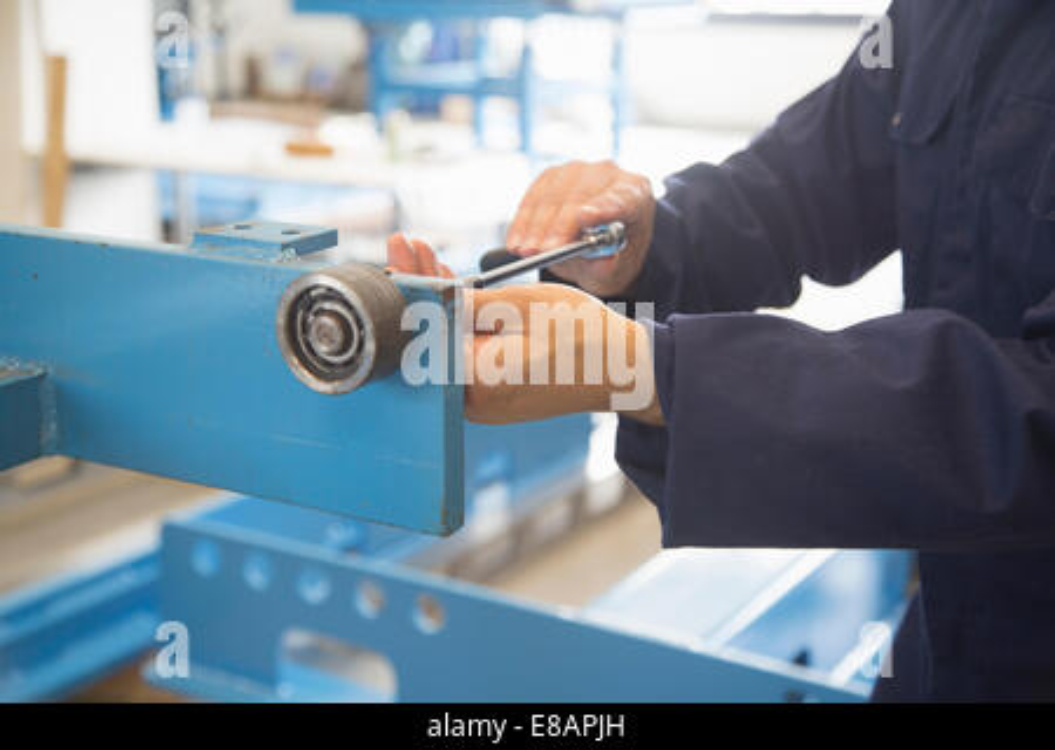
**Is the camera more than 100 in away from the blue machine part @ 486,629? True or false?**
false

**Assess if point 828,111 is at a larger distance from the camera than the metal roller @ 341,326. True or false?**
true

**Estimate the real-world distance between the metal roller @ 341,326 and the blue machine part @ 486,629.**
That's roughly 29.8 in.

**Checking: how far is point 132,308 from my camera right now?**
Its depth is about 42.4 in.

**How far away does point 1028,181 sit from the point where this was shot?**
Estimated at 46.9 in.

